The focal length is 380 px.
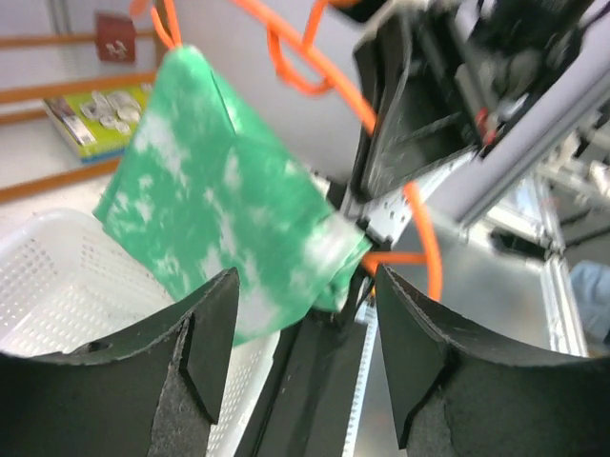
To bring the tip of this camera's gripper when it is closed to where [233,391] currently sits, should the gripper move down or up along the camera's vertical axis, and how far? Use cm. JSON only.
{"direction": "down", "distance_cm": 18.7}

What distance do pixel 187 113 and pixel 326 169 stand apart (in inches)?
23.91

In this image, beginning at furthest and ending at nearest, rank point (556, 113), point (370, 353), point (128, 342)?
1. point (556, 113)
2. point (370, 353)
3. point (128, 342)

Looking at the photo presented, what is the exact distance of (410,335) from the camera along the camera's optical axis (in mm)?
96

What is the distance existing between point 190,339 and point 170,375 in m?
0.013

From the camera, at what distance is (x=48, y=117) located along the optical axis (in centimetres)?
68.2

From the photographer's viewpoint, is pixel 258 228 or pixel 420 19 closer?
pixel 420 19

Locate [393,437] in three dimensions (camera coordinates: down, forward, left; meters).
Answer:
(0.306, 0.546, -0.122)

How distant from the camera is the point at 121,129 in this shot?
25.73 inches

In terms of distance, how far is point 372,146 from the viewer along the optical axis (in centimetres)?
21.9

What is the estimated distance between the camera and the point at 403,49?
0.227 m

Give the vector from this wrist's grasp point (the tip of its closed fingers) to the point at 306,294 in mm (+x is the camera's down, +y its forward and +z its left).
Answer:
(35, 162, 2)

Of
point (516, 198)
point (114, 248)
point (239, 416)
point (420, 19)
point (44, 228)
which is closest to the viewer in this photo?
point (420, 19)

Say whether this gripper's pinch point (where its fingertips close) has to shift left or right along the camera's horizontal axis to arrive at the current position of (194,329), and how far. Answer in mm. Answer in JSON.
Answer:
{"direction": "left", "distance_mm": 27}

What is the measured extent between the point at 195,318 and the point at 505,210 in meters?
1.047

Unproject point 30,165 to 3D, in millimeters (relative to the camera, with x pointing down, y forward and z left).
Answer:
(-110, 622, 473)

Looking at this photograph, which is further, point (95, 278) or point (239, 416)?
point (95, 278)

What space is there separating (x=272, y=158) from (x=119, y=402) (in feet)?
0.838

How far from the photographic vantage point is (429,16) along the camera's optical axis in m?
0.230

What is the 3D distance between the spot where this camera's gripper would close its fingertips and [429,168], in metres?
0.123

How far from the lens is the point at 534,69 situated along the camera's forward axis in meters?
0.286

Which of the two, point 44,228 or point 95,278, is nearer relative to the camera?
point 44,228

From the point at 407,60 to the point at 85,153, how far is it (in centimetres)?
58.6

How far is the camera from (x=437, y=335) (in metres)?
0.082

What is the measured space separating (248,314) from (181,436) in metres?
0.277

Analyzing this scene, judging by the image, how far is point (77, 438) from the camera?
0.172 feet

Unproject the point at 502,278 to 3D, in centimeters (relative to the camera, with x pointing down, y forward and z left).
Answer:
(10.8, 82.9, -43.0)
